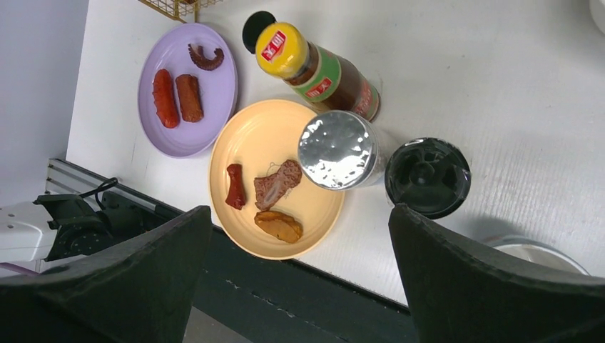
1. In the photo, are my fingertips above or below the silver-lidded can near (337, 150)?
In the photo, the fingertips are below the silver-lidded can near (337, 150).
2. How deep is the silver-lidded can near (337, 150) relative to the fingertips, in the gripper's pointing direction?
The silver-lidded can near (337, 150) is 0.070 m ahead.
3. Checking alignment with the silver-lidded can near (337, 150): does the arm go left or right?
Hmm, right.
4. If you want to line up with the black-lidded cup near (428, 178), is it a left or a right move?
Right for the black-lidded cup near (428, 178).
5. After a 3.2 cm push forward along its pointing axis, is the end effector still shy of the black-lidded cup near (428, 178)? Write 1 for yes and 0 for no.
1
